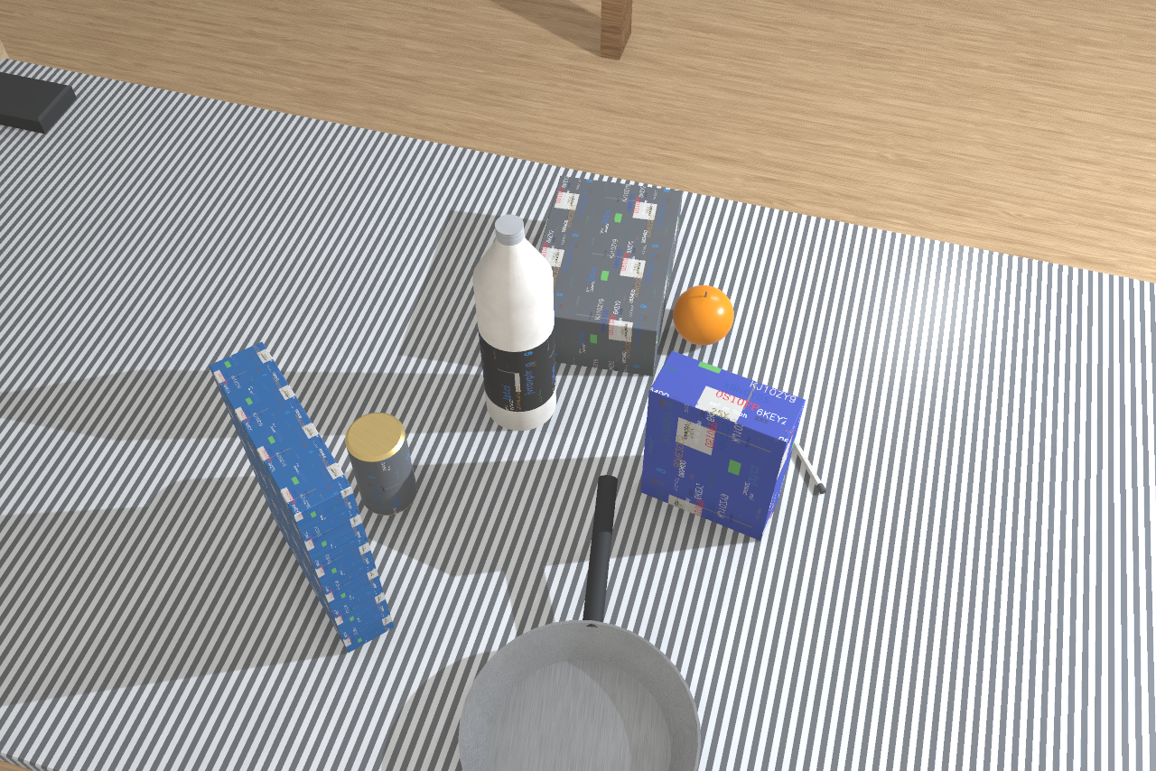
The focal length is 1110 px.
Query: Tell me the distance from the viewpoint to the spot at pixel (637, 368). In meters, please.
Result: 1.42
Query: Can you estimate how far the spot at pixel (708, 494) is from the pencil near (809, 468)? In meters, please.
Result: 0.15
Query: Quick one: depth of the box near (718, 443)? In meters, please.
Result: 1.18
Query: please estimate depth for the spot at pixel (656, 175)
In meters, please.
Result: 2.56
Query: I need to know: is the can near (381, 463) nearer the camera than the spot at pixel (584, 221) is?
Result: Yes
